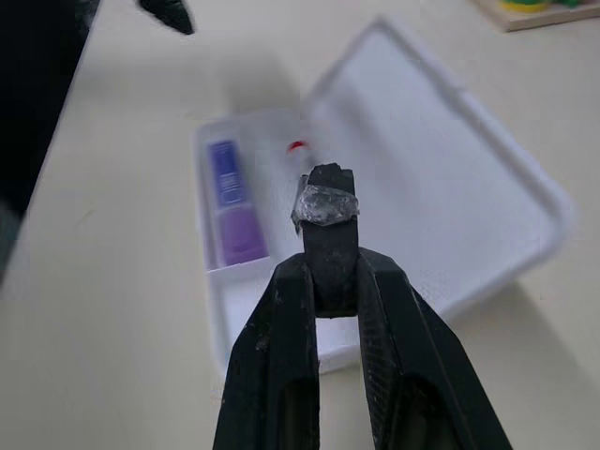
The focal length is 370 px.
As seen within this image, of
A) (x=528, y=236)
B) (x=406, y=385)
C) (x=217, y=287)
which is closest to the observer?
(x=406, y=385)

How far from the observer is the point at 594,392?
0.195 meters

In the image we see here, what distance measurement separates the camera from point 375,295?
7.4 centimetres

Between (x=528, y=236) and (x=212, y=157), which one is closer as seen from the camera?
(x=528, y=236)

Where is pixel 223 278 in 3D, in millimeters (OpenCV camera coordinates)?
(-45, 34, 232)

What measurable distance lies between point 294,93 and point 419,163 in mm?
184

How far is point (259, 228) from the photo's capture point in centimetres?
24.4

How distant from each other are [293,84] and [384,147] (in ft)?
0.552

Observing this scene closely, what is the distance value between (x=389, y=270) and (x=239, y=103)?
0.302 m

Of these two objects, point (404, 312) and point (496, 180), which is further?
point (496, 180)

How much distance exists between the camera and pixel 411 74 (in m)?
0.223

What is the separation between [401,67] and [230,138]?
149 mm

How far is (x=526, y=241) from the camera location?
0.163 metres

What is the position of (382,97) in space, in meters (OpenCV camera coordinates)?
(0.057, -0.083, 0.238)

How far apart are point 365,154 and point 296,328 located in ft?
0.639

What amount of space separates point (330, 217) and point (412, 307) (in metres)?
0.033

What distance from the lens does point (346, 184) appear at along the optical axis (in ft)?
0.341

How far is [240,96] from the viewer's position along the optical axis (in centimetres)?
35.3

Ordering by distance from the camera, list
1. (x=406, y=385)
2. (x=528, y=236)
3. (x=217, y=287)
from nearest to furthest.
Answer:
(x=406, y=385) → (x=528, y=236) → (x=217, y=287)

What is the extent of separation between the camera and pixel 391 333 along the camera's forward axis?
66 mm

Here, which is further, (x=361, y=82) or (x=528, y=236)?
(x=361, y=82)

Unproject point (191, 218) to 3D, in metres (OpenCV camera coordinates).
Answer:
(-0.074, -0.005, 0.265)

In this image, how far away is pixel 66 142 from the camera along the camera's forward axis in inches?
12.74
